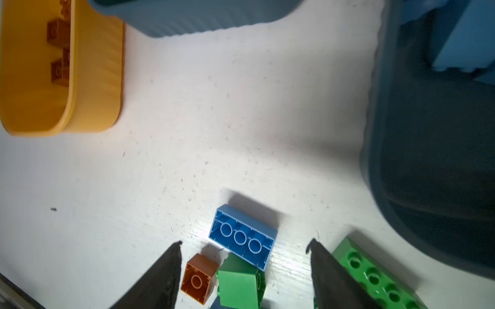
<question>Which would the camera see as farther away: the yellow tub or the green brick at (x=241, y=279)?</question>
<answer>The yellow tub</answer>
<question>I'm curious how long the blue brick at (x=248, y=237) is. Measure in cm.</question>
<answer>6.3 cm</answer>
<question>So how far away from us is the blue brick at (x=248, y=237) in this picture? Measure in cm.</question>
<answer>16.9 cm</answer>
